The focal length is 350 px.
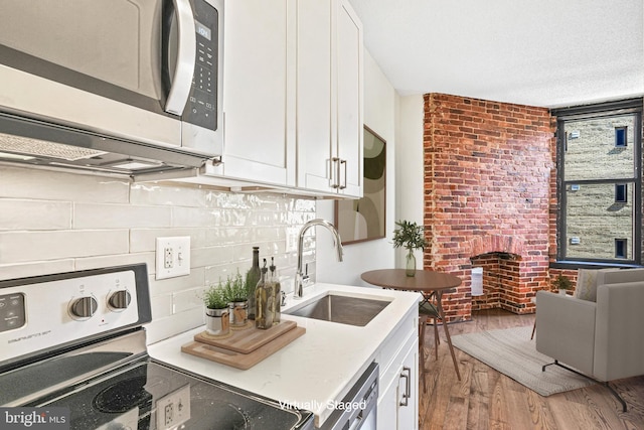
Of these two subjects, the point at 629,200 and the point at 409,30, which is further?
the point at 629,200

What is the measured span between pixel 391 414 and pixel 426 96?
3734mm

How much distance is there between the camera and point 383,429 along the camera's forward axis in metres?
1.24

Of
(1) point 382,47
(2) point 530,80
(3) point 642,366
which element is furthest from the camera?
(2) point 530,80

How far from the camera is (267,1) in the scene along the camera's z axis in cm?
108

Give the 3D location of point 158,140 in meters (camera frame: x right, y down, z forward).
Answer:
(-0.30, -0.14, 0.64)

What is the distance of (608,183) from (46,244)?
5.79 metres

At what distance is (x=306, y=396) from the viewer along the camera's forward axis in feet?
2.56

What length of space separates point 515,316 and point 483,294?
0.48 metres

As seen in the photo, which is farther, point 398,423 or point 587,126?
point 587,126

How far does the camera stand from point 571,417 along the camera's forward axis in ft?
7.34

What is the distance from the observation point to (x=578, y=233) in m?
4.72

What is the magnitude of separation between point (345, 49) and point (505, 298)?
4344 millimetres

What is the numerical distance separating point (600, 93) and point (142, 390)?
537 centimetres

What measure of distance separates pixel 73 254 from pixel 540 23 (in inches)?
129

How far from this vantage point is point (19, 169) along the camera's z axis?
0.76 metres

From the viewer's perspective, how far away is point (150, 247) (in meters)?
1.03

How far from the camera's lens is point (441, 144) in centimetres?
417

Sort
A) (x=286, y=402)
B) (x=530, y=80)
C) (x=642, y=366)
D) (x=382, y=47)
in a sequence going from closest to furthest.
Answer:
1. (x=286, y=402)
2. (x=642, y=366)
3. (x=382, y=47)
4. (x=530, y=80)

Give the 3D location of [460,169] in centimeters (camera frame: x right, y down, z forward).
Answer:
(168, -55, 425)

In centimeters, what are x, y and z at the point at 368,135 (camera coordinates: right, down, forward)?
(41, -69, 306)

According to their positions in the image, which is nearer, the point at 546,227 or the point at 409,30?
the point at 409,30

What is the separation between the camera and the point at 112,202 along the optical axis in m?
0.93
